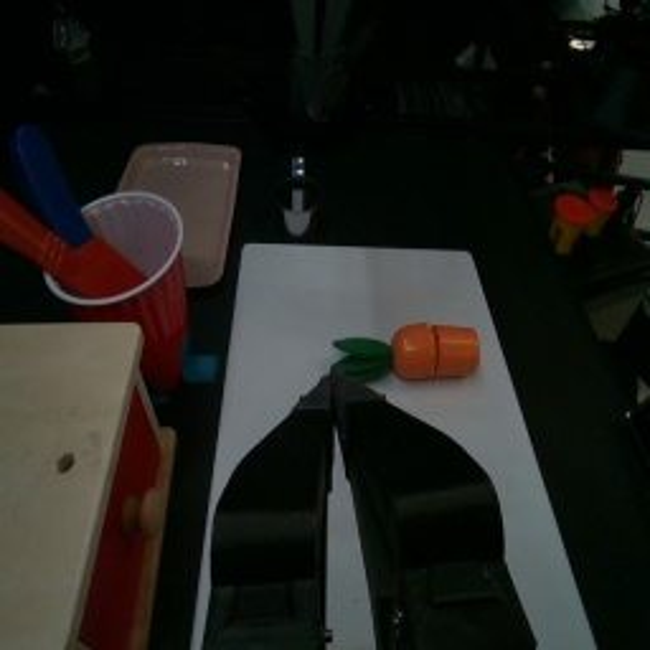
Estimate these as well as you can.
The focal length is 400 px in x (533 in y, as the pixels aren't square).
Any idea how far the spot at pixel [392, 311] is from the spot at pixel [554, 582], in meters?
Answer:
Best guess: 0.236 meters.
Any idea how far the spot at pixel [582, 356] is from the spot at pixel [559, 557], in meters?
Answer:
Best guess: 0.178 meters.
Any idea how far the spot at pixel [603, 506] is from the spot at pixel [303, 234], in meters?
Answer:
Best guess: 0.368 meters.
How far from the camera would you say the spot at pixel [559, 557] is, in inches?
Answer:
Close to 12.6 inches.
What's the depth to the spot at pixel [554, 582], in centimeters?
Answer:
Somewhere near 31.1 centimeters.
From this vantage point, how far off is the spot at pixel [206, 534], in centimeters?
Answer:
The depth is 31.8 centimeters.
